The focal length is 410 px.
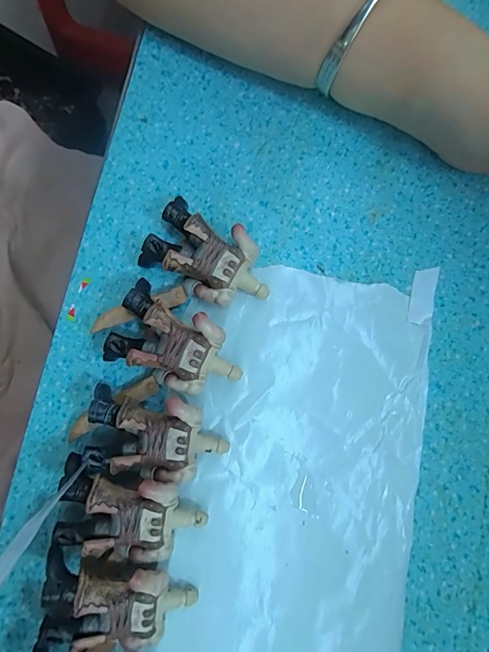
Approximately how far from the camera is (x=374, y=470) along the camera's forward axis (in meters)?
0.19

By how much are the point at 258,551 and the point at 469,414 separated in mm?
116

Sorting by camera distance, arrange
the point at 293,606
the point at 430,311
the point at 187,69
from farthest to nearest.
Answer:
the point at 187,69 > the point at 430,311 > the point at 293,606

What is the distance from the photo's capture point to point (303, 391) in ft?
0.64

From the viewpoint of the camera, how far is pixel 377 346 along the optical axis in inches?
7.77

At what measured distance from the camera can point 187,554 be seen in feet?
0.60

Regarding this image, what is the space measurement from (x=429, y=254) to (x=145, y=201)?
145 millimetres

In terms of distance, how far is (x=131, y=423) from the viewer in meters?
0.17

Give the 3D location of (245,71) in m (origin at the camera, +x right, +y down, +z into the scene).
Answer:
(0.001, -0.133, 0.217)

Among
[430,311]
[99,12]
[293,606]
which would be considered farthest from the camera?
[99,12]

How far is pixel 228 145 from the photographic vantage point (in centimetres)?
21.4

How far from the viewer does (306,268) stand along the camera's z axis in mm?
205

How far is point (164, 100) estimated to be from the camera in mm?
218

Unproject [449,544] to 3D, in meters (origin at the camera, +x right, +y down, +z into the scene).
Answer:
(0.092, 0.098, 0.186)

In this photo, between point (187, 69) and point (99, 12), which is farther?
point (99, 12)

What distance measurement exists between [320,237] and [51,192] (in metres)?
0.26

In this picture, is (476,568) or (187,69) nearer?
(476,568)

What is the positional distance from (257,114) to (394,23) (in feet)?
0.25

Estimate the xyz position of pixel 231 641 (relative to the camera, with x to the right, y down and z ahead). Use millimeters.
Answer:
(-5, 134, 177)

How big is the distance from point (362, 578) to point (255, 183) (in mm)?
191

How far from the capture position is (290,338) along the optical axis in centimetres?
19.8

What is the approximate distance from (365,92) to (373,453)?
6.55 inches
